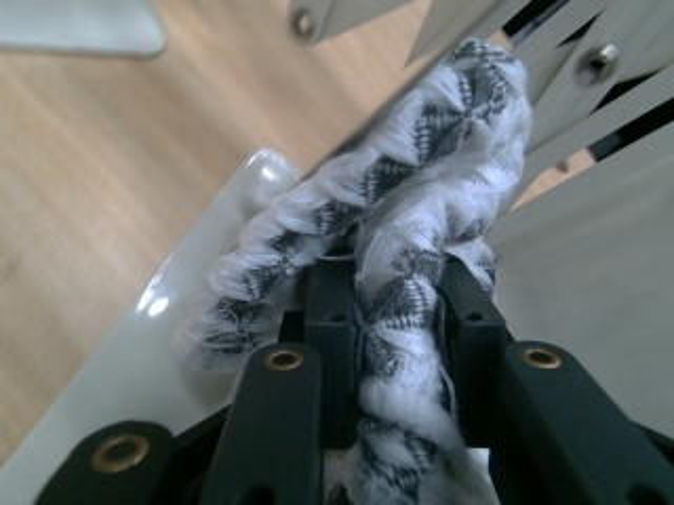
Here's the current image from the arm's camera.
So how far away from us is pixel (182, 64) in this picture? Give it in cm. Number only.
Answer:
15.5
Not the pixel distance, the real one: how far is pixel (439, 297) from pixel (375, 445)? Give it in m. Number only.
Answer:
0.029
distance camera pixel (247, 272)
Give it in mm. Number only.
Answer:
92
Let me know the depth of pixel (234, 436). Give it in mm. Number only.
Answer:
55
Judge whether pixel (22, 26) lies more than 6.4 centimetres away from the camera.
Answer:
yes
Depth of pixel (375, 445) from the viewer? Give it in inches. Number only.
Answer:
2.9
